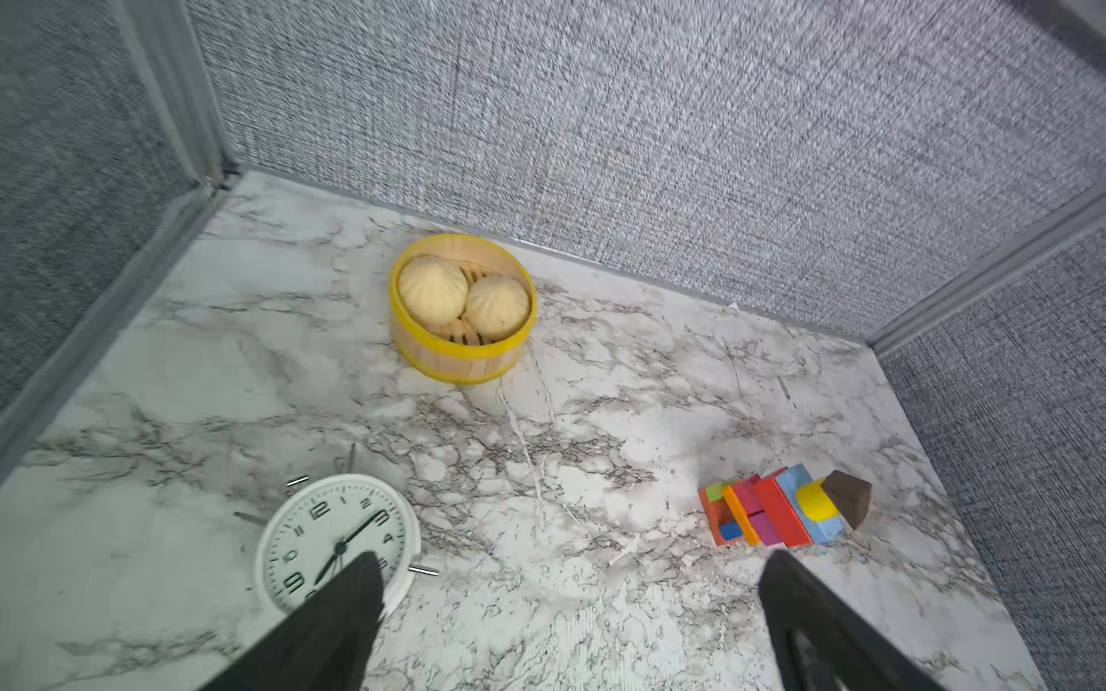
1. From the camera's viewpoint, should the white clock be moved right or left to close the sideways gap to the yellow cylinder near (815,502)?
right
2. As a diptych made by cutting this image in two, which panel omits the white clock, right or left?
right
